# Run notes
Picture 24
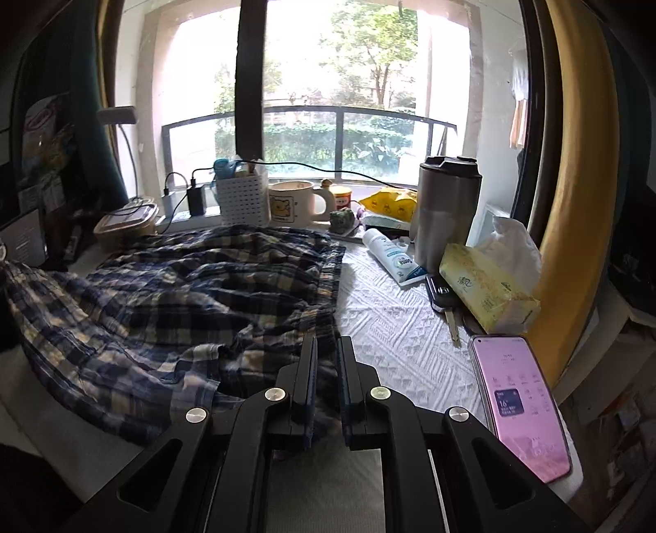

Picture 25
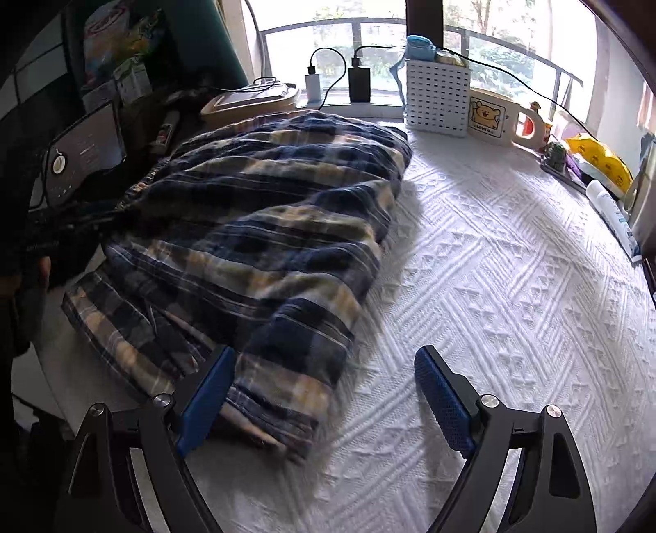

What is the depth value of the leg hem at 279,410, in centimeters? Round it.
9
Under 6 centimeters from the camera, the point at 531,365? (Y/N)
N
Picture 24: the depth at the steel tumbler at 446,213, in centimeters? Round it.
28
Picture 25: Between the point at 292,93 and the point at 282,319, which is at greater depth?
point at 292,93
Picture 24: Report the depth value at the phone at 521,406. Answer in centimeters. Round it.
14
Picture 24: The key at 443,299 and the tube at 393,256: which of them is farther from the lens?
tube
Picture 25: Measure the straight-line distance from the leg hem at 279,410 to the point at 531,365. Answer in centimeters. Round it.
13
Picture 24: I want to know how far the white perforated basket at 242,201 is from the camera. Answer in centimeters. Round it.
45
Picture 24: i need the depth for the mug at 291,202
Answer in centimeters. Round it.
46
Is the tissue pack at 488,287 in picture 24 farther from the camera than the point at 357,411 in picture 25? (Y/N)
Y
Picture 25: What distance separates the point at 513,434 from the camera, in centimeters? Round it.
5
